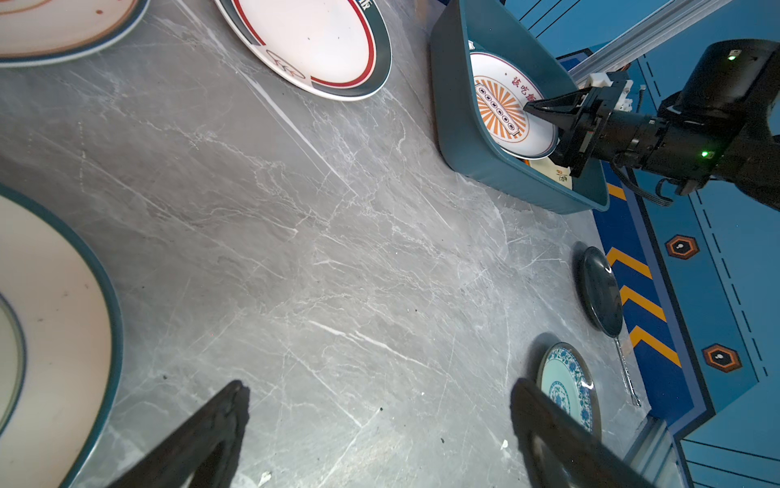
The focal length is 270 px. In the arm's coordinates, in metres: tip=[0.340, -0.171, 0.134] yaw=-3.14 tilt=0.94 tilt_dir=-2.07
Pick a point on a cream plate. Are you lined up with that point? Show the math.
Cream plate: at (74, 356)
Spot straight below the gripper: (280, 368)
Offset right in the picture ~ -0.101 m
Offset up in the picture ~ 0.011 m
Picture right, in the arm's axes = (cos(yaw), sin(yaw)) = (cos(-3.14), sin(-3.14)) = (-1.000, -0.002)
Picture up, in the arm's axes = (-sin(yaw), cos(yaw)) = (0.002, -1.000)
Move = offset right * picture right + offset up * picture up = -0.101 * (-1.000, -0.002) + 0.011 * (0.002, -1.000) = (0.101, -0.011) m
Target = tip + move = (0.340, -0.171) + (0.101, -0.011) = (0.441, -0.182) m
Distance to move = sqrt(0.101**2 + (-0.011)**2) = 0.102 m
Lined up (within 0.02 m)? 0.102 >= 0.02, so no
